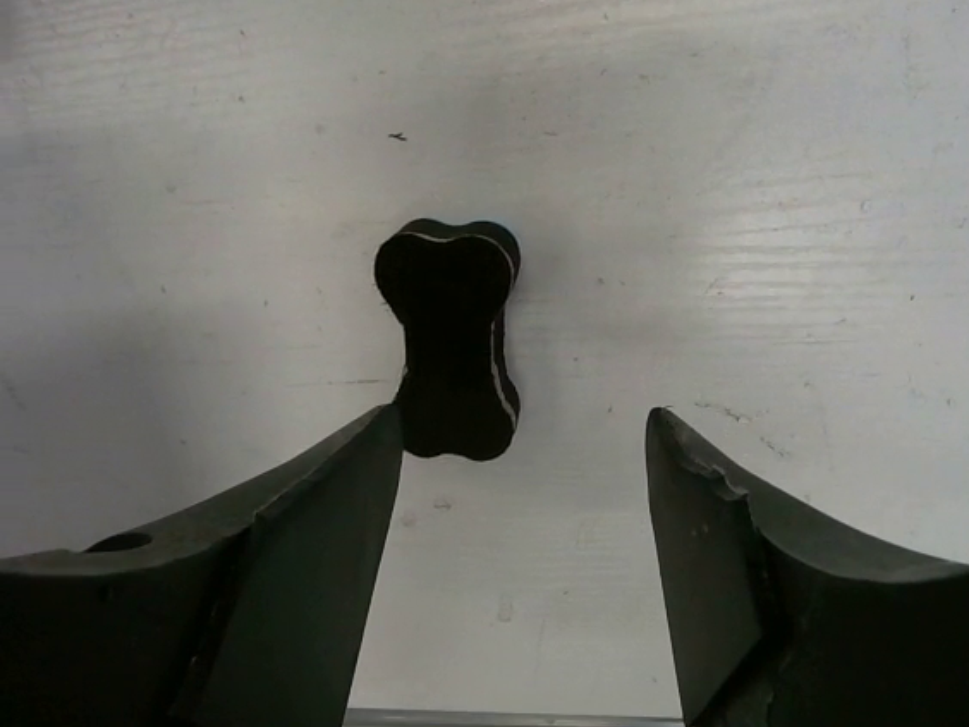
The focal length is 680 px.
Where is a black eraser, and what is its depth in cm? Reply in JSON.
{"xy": [449, 337], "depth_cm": 19.7}
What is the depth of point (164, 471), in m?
0.250
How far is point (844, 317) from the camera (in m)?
0.202
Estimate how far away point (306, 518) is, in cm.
9.2
